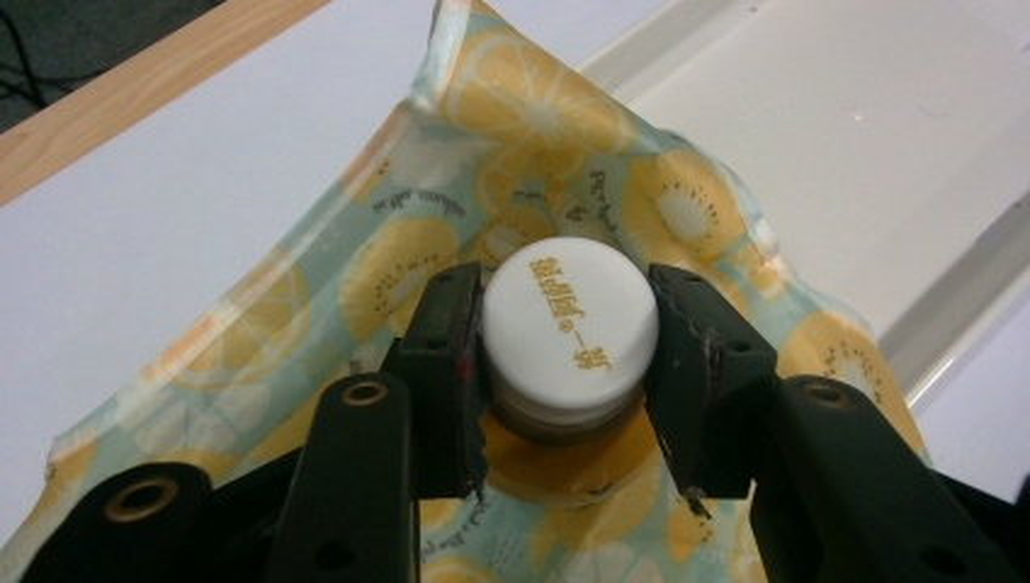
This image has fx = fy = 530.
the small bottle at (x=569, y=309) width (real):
27 mm
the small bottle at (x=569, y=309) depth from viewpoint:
95 mm
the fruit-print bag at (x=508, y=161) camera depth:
163 mm
